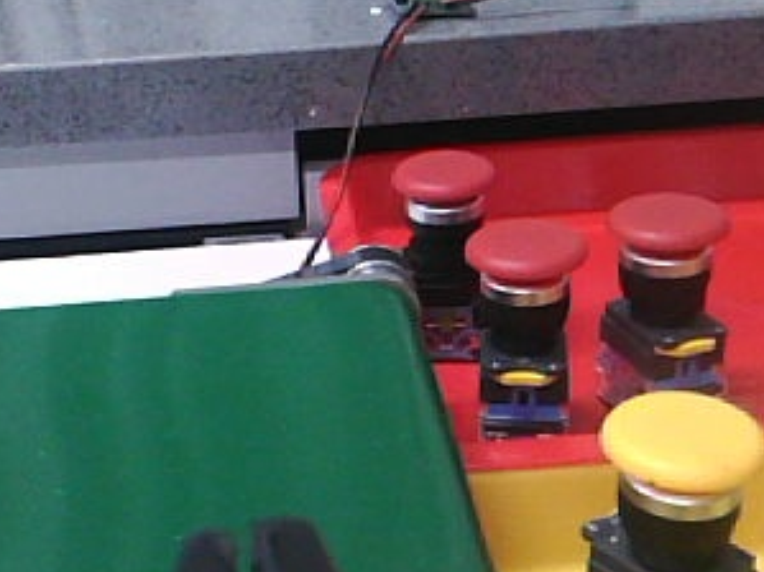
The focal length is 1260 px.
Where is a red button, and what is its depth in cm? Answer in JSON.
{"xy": [532, 254], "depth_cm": 39.3}
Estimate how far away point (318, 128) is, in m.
0.579
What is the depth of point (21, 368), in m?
0.371
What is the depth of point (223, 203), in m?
0.603
